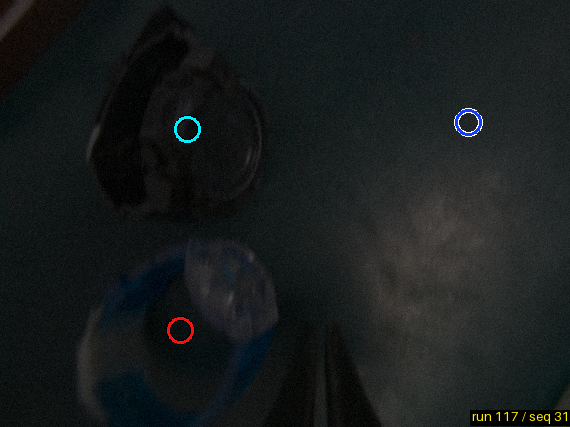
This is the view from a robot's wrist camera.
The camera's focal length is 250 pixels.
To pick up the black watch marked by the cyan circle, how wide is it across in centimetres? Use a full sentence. The breadth of the black watch marked by the cyan circle is about 7.4 centimetres.
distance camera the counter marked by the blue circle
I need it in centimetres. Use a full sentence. The camera is separated from the counter marked by the blue circle by 11.8 centimetres.
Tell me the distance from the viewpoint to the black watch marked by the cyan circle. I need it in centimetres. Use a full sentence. Measured from the camera, the black watch marked by the cyan circle is 7.4 centimetres away.
